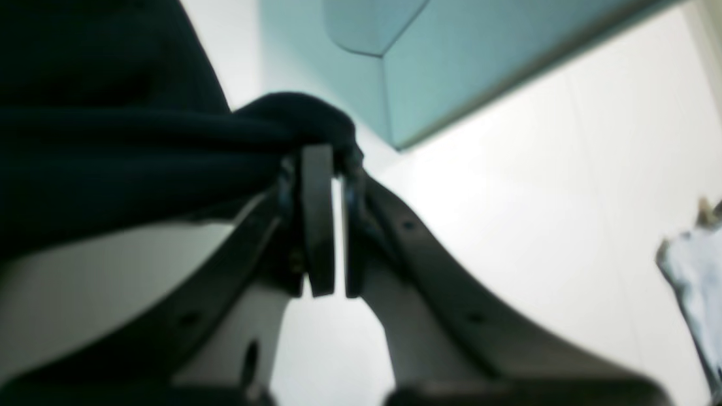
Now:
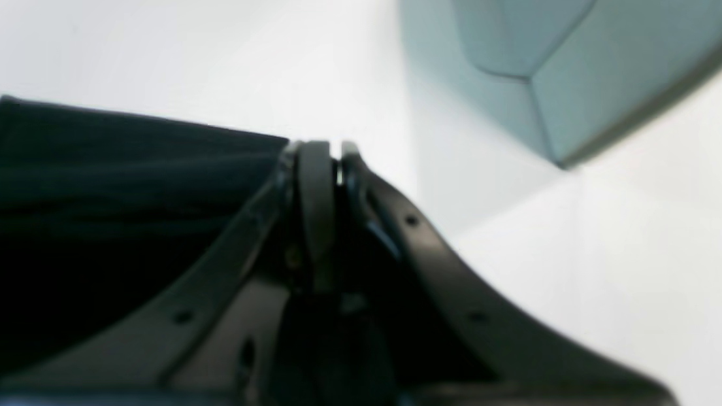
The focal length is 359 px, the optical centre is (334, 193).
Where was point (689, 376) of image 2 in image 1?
hidden
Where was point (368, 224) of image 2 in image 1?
on the gripper
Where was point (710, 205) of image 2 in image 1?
[514, 174]
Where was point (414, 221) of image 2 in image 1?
on the gripper
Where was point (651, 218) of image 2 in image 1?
[465, 190]
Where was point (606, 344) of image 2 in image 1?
hidden
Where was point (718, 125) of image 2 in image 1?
[539, 97]
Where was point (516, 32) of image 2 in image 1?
[376, 0]
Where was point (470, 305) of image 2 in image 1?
on the gripper
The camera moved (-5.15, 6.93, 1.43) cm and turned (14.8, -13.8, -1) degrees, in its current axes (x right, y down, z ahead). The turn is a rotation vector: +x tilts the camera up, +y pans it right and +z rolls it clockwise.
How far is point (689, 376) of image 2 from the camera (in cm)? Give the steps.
Same point in image 1: hidden, so can't triangulate
Depth ≈ 24.3 cm
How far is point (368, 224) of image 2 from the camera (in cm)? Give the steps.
Same point in image 1: it moves with the camera, so can't triangulate
Depth ≈ 8.8 cm
